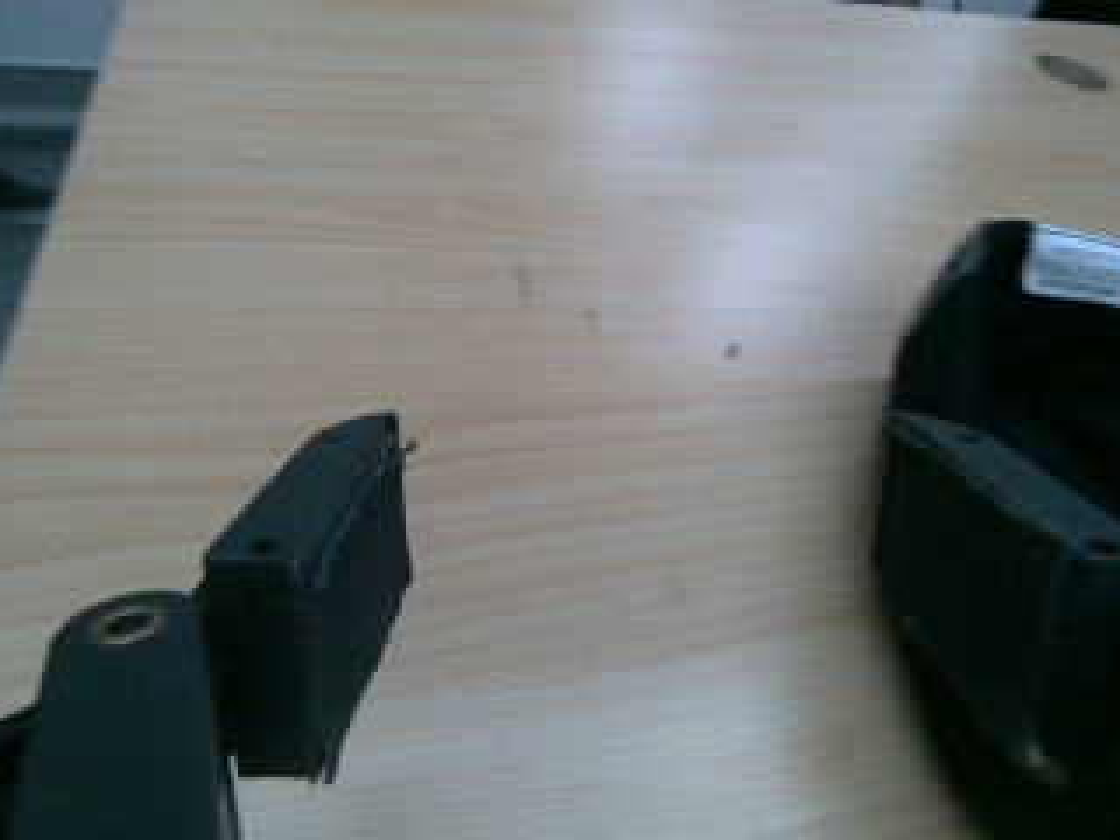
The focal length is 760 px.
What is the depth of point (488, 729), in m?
0.162
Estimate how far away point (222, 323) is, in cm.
22.4
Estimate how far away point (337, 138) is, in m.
0.298
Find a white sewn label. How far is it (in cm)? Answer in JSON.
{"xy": [1083, 267], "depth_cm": 22.1}
